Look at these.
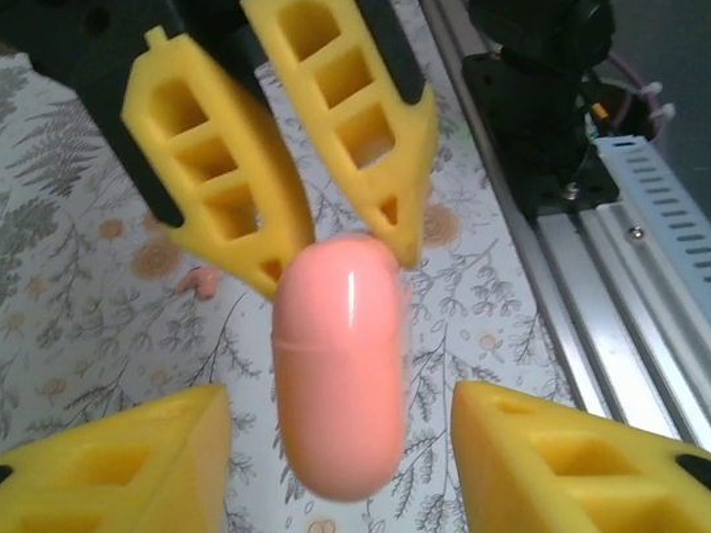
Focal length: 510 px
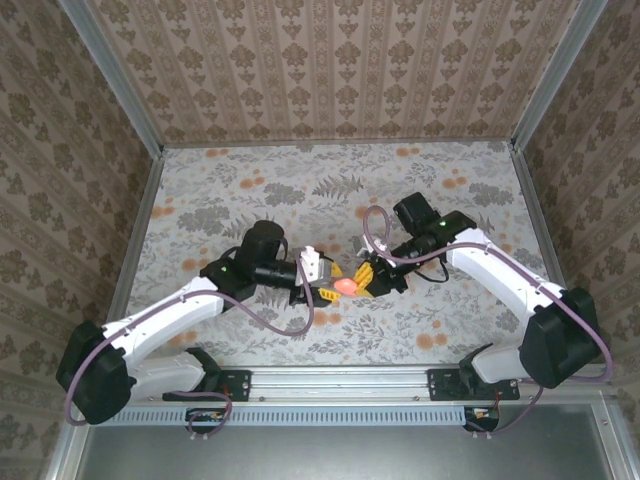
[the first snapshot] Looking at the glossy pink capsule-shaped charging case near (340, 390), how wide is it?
0.8 inches

